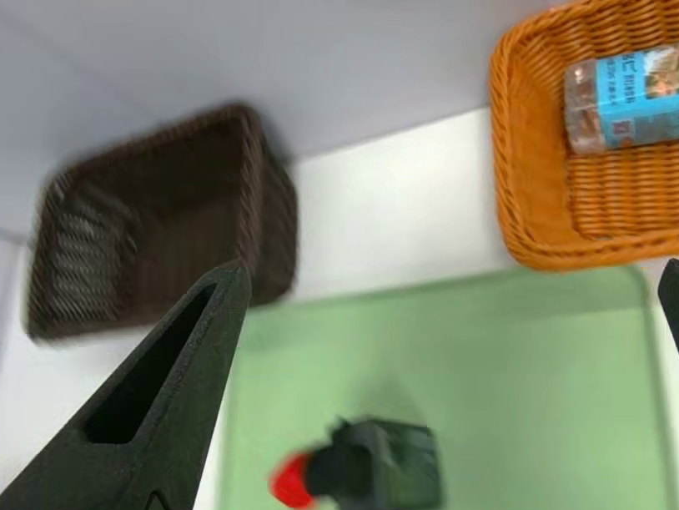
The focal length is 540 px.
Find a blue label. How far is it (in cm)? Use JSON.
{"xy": [669, 84], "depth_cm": 35.4}
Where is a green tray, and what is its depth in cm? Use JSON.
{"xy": [502, 357], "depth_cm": 42.3}
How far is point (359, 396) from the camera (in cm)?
47.0
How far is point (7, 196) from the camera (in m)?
0.65
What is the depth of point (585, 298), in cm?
40.7
